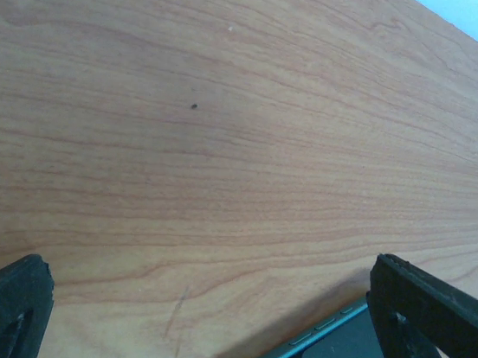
Q: Euclidean distance, fingertips → the phone in m? No need to be exact.
A: The phone sits 0.08 m from the gripper's fingertips.
